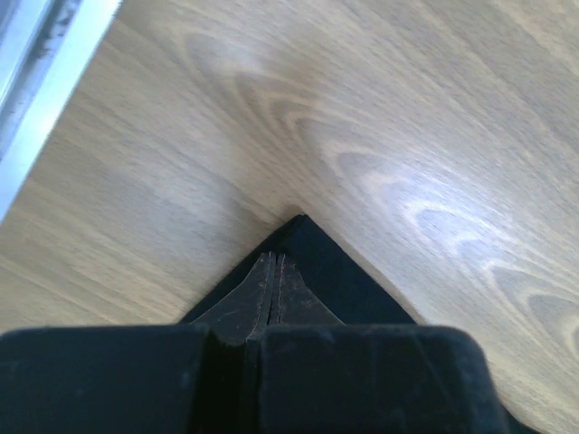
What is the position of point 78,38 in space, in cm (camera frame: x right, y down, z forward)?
(-8.3, -7.1, 13.6)

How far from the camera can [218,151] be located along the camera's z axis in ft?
0.471

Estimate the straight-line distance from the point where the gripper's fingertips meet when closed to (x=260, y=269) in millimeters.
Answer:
29

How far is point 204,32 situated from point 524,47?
12.3 cm

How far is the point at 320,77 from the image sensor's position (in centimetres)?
13.6

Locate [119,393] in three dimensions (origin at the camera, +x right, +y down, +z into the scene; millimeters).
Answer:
(-15, 15, 30)

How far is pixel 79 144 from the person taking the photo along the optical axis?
5.51 inches

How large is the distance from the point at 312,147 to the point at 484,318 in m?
0.123

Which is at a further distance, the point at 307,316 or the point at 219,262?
the point at 219,262

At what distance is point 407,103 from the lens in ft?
0.463

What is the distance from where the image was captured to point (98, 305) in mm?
164

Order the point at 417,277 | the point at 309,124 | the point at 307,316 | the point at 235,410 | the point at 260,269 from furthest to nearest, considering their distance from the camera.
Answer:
the point at 417,277, the point at 309,124, the point at 260,269, the point at 307,316, the point at 235,410

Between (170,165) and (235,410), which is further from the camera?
(170,165)

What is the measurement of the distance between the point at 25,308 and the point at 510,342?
0.240m

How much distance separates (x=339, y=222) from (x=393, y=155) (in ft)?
0.120

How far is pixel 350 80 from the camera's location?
137mm

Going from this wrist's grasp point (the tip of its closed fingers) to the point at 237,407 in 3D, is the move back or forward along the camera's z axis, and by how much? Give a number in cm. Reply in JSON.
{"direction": "back", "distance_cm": 9.1}

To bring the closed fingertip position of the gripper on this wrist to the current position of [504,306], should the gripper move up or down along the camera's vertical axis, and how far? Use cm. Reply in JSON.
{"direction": "down", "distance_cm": 2.6}

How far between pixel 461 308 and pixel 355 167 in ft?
0.299

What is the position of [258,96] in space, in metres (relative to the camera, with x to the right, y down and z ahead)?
(-0.013, -0.049, 0.137)

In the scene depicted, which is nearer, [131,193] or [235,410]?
[235,410]

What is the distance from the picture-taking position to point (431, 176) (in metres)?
0.152

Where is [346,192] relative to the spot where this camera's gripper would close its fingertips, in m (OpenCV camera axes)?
(0.029, -0.029, 0.002)

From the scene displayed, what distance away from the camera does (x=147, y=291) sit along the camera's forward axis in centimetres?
16.3

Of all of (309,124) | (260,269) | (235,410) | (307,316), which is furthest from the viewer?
(309,124)

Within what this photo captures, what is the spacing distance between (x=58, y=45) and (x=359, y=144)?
129 mm

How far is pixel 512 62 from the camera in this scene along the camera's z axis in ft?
0.453
